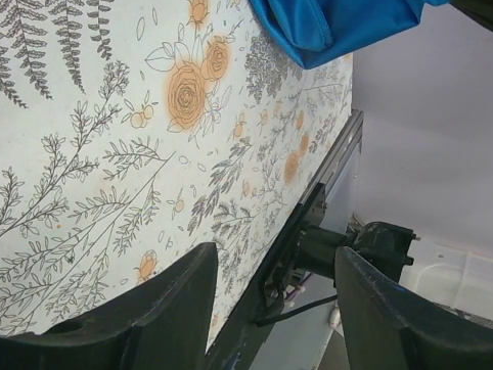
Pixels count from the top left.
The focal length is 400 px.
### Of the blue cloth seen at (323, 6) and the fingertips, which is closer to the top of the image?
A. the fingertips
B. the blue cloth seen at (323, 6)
B.

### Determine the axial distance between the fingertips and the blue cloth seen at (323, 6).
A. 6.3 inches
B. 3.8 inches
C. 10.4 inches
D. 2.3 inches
C.

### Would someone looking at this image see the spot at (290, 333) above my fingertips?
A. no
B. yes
A.

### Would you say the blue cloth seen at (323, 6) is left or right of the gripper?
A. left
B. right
B.

